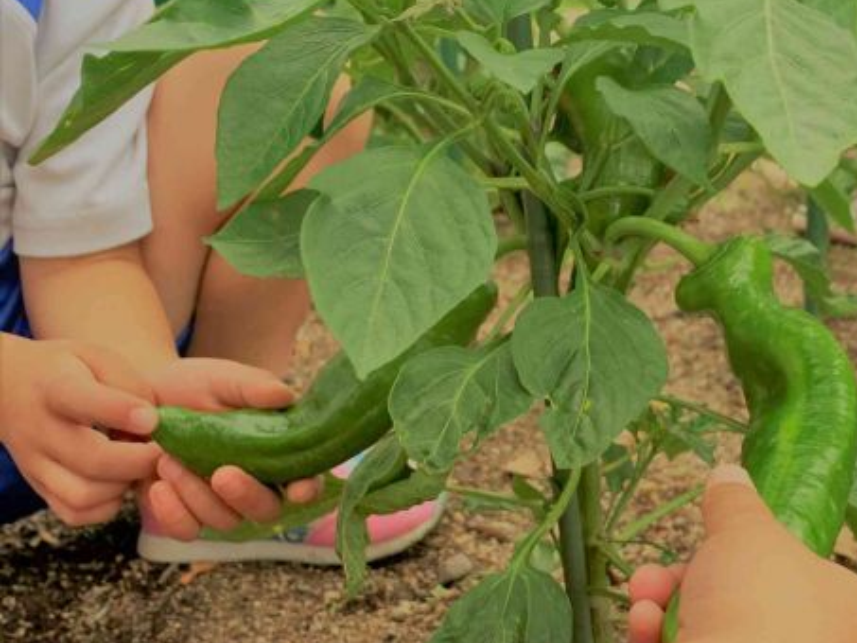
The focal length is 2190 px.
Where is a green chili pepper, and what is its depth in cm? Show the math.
Position in the image: (313, 417)
Edges: (188, 466), (494, 303)
Span in pixels = √((494 − 188)² + (466 − 303)²) = 347 px
True span ≈ 14.0 cm
Distance = focal length × true span ÷ span in pixels = 2190 × 14.0 ÷ 347 = 88.4 cm
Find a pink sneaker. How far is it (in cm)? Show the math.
Position in the image: (297, 538)
Edges: (139, 553), (437, 522)
Span in pixels = √((437 − 139)² + (553 − 522)²) = 300 px
True span ≈ 16.0 cm
Distance = focal length × true span ÷ span in pixels = 2190 × 16.0 ÷ 300 = 116.8 cm
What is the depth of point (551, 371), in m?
0.78
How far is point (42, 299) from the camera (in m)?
1.07
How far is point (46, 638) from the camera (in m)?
1.13
